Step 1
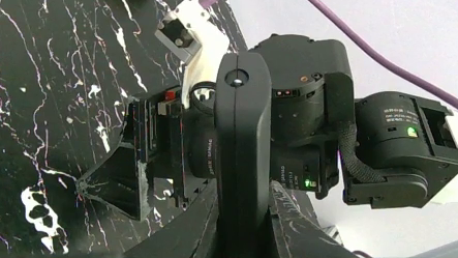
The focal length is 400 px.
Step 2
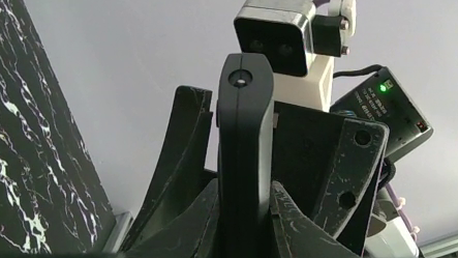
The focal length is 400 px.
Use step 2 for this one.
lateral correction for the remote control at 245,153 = right 1 millimetre
